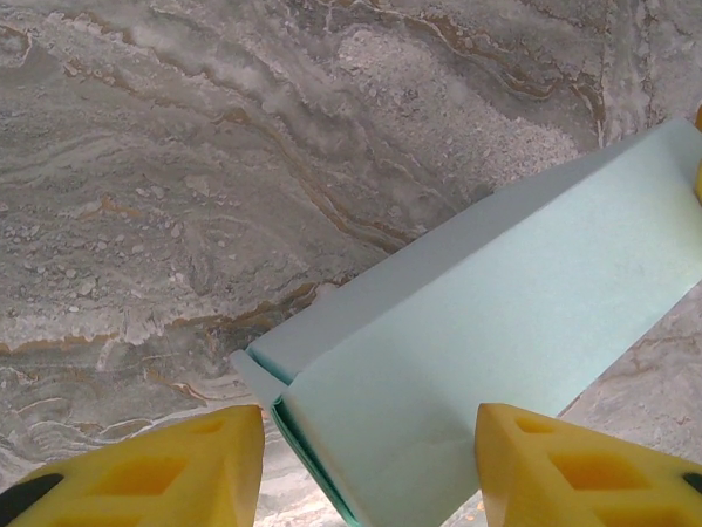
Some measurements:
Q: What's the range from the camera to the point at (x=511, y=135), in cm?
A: 24.5 cm.
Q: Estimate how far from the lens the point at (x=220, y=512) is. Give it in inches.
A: 2.8 in.
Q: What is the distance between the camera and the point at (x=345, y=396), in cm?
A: 9.9 cm.
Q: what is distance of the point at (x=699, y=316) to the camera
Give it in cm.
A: 28.7 cm.
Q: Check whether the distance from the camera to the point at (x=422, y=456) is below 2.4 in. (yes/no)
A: No.
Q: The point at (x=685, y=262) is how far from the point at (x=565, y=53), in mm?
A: 186 mm.
